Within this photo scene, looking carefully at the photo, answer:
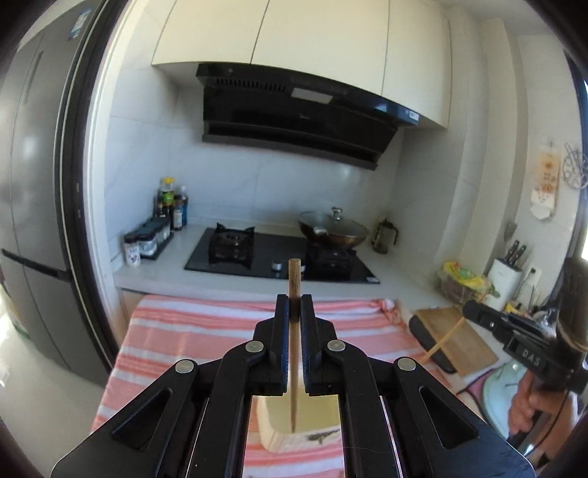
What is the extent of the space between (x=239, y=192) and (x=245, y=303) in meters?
0.667

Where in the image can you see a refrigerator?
(32, 238)

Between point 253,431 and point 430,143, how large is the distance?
1298mm

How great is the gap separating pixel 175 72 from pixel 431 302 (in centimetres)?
141.5

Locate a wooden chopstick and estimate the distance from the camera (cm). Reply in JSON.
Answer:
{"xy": [294, 349], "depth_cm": 12.3}

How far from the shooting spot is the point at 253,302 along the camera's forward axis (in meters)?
0.678

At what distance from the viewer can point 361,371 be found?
0.203ft

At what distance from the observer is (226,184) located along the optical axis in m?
1.119

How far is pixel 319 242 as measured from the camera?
0.922 m

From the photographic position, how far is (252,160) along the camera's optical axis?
1.095 m

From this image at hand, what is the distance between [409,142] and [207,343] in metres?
1.338

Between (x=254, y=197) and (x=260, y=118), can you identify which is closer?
(x=260, y=118)

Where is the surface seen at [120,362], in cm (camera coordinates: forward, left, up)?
(37.4, 41.5, -28.7)

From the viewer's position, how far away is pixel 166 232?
88.3 centimetres

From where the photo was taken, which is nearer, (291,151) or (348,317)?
(348,317)

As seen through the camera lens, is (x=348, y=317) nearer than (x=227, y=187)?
Yes

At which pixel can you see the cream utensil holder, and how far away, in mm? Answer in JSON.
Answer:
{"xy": [272, 428], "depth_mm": 250}

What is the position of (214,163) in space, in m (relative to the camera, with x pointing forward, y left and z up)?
(1.066, 0.395, 0.407)

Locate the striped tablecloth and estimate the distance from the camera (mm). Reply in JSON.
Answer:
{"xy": [191, 330], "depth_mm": 545}

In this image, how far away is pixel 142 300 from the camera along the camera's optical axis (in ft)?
1.929

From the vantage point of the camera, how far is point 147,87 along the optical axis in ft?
1.862
